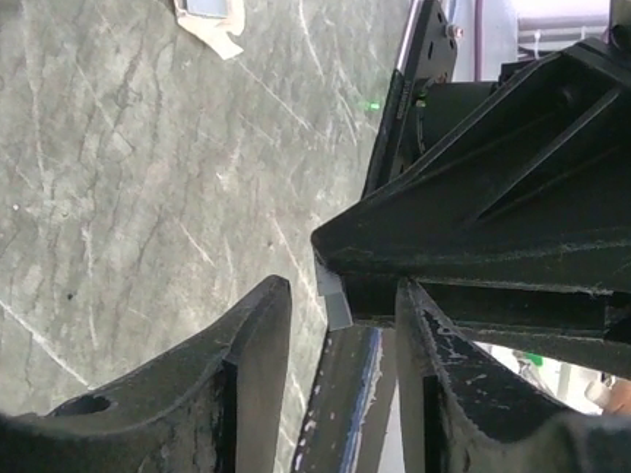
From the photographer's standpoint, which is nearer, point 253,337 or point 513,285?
point 253,337

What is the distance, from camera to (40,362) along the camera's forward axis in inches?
9.02

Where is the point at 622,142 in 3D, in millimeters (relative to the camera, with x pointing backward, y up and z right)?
(-136, 21, 69)

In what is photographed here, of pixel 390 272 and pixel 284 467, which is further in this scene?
pixel 284 467

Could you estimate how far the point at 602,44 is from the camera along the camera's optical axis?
5.66 inches

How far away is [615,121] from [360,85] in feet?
0.964

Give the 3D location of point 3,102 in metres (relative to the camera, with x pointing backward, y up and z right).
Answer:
(-0.209, 0.043, -0.100)

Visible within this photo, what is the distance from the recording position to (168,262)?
0.278 metres

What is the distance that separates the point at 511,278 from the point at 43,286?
166 mm

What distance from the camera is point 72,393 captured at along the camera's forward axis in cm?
24.1

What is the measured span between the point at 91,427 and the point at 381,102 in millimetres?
400

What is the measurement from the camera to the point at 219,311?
31.0 centimetres

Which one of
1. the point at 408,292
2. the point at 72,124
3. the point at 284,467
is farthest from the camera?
the point at 284,467

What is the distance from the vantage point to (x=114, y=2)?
0.243 metres

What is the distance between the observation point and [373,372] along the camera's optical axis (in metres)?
0.448

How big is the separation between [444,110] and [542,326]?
331 millimetres

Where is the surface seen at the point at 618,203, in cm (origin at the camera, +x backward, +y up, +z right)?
(-13.0, 0.7, 6.5)

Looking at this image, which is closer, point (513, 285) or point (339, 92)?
point (513, 285)

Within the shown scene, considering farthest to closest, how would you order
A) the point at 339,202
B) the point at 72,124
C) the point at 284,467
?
the point at 339,202 > the point at 284,467 > the point at 72,124

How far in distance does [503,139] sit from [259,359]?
0.084 meters

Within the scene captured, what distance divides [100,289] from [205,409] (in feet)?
0.604

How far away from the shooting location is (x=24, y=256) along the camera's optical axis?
0.724ft

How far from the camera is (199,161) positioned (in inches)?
11.41
